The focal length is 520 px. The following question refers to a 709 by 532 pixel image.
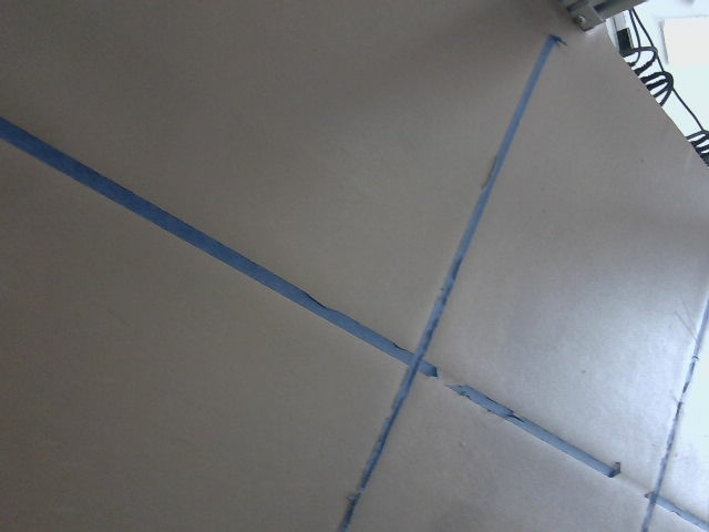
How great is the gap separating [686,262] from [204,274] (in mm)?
577

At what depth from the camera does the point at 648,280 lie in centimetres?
57.8

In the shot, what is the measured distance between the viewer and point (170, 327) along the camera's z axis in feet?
1.02

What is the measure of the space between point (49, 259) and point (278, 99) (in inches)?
6.81

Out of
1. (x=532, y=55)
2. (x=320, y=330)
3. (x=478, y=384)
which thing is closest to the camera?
(x=320, y=330)

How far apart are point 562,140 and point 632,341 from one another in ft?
0.78

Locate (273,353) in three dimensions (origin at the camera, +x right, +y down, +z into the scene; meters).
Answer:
(-0.055, 0.056, 0.346)

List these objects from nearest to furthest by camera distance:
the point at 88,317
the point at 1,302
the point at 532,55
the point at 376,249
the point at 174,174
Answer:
the point at 1,302 → the point at 88,317 → the point at 174,174 → the point at 376,249 → the point at 532,55

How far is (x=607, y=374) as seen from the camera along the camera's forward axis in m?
0.54

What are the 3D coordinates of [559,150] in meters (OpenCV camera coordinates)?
(0.199, -0.115, 0.499)

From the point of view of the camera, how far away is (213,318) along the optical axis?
1.067 feet

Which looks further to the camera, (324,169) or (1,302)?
(324,169)

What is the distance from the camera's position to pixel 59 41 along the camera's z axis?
0.926 feet

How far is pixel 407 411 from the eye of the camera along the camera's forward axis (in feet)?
1.32

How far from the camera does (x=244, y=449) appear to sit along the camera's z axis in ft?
1.10

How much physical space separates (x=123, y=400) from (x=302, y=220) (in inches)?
6.26

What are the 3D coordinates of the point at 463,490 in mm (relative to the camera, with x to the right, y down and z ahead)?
(91, 187, 434)

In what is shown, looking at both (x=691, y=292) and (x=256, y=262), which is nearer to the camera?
(x=256, y=262)

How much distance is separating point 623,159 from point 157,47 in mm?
474

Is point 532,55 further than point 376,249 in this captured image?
Yes

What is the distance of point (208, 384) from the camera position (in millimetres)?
324

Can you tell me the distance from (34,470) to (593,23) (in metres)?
0.58

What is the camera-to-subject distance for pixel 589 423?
523 millimetres
